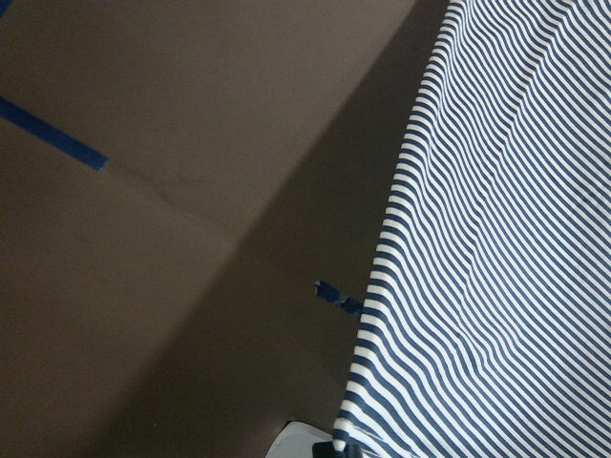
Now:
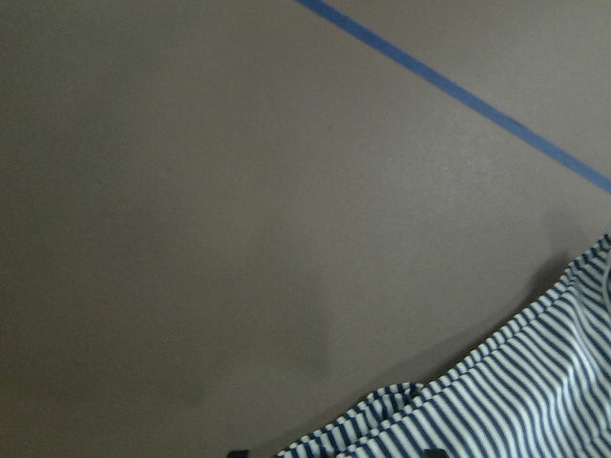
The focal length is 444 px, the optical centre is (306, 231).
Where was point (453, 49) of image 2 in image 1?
out of view
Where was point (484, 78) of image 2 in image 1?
out of view
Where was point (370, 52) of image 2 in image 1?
out of view
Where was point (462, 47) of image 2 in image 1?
out of view
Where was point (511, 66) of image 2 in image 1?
out of view
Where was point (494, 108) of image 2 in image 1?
out of view
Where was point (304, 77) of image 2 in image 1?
out of view
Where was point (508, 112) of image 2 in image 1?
out of view
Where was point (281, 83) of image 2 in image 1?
out of view
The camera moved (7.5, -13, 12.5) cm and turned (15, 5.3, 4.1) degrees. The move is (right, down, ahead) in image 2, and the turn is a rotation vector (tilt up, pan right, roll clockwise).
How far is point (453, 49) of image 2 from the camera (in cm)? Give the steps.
Same point in image 1: out of view, so can't triangulate
Estimated depth: about 28.0 cm
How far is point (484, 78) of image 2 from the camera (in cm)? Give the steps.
Same point in image 1: out of view, so can't triangulate
Estimated depth: about 28.0 cm
